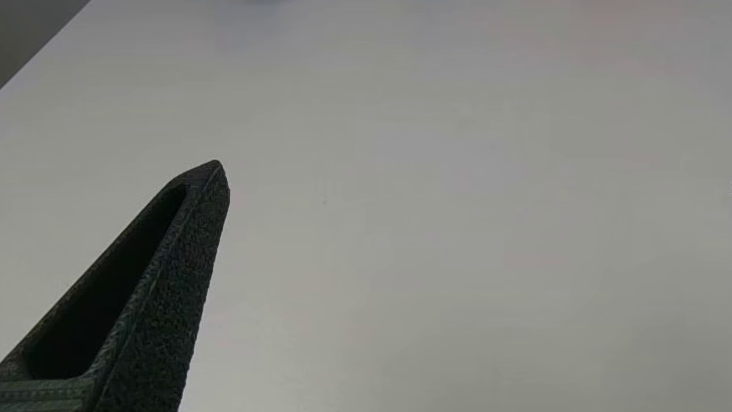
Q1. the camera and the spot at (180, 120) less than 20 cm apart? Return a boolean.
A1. False

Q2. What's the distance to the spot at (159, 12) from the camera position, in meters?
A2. It's roughly 0.509 m from the lens.

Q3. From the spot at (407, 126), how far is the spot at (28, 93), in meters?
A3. 0.242 m

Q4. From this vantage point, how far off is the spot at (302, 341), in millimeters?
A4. Maybe 265 mm.

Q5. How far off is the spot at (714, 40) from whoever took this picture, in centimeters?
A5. Depth: 42.7 cm.

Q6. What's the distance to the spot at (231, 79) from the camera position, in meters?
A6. That's 0.424 m.

